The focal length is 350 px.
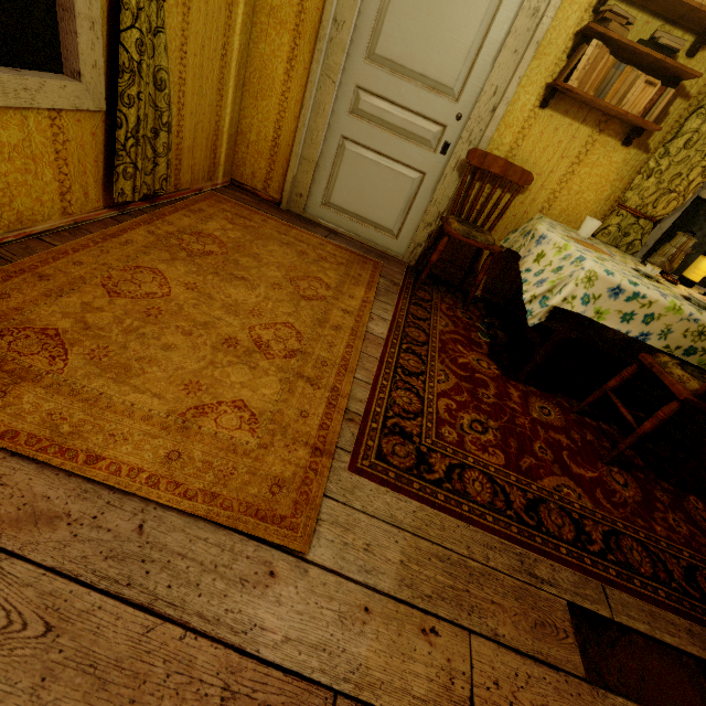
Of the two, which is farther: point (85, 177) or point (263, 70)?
point (263, 70)

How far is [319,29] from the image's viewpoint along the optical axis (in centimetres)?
266

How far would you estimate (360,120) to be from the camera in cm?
300

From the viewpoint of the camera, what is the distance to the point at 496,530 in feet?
4.66

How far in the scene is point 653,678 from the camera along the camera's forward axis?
3.99 feet

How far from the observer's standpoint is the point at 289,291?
2270mm

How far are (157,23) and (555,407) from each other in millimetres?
3208

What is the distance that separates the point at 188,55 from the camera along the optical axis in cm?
229

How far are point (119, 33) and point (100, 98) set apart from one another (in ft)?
1.11

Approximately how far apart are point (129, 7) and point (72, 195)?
0.96 metres

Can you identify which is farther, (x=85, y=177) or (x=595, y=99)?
(x=595, y=99)

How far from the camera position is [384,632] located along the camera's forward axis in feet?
3.36

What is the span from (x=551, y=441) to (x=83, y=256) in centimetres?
272

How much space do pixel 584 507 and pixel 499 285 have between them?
2244 millimetres

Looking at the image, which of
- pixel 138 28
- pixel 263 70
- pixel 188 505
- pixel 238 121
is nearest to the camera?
pixel 188 505

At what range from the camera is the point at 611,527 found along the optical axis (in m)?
1.66

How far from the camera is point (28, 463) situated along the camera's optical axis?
3.40 feet

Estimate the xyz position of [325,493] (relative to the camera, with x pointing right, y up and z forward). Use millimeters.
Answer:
(-99, -516, 1295)

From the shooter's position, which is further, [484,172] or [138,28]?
[484,172]

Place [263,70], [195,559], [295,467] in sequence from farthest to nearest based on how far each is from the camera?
[263,70] > [295,467] > [195,559]

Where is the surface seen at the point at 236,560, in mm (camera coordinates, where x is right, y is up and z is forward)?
(-340, -608, 1032)

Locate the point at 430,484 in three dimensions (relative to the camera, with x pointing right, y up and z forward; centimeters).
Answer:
(33, -55, 148)

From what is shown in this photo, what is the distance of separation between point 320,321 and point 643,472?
6.99 ft
